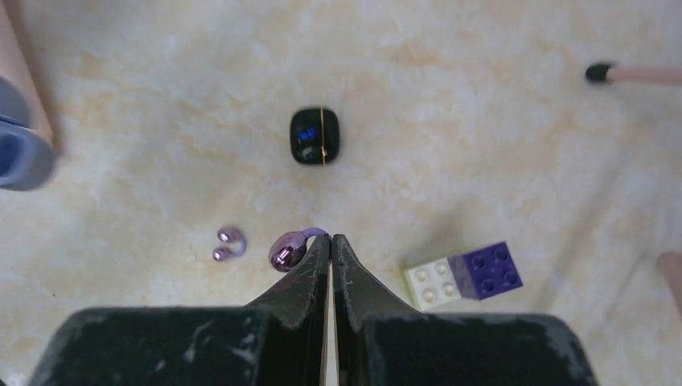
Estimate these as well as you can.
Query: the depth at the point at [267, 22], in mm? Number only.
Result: 349
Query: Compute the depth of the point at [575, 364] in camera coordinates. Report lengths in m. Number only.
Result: 0.032
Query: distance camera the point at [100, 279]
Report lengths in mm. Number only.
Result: 300
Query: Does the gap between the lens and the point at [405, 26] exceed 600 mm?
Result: No.
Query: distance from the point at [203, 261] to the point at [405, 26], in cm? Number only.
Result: 29.9
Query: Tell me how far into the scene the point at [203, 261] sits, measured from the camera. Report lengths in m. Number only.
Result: 0.304
